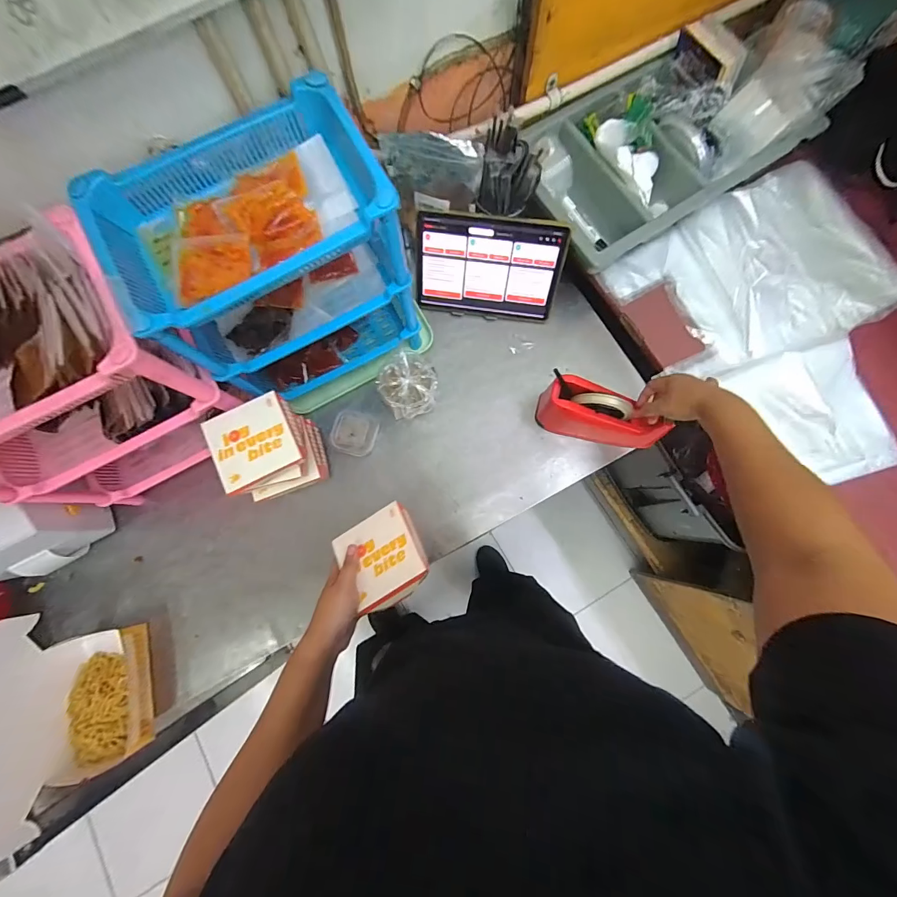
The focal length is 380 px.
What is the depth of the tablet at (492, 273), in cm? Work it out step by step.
Endpoints: (416, 256), (562, 272)
True span ≈ 26.1 cm
Span in pixels = √((562 − 416)² + (272 − 256)²) = 147 px
Distance from the camera = focal length × true span / span in pixels = 380 × 26.1 / 147 = 67.5 cm
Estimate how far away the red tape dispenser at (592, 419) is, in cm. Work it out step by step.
Endpoints: (540, 395), (665, 436)
True span ≈ 22.4 cm
Span in pixels = √((665 − 540)² + (436 − 395)²) = 132 px
Distance from the camera = focal length × true span / span in pixels = 380 × 22.4 / 132 = 64.5 cm
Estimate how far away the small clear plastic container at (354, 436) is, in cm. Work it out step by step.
Endpoints: (332, 426), (377, 439)
True span ≈ 8.4 cm
Span in pixels = √((377 − 332)² + (439 − 426)²) = 47 px
Distance from the camera = focal length × true span / span in pixels = 380 × 8.4 / 47 = 67.9 cm
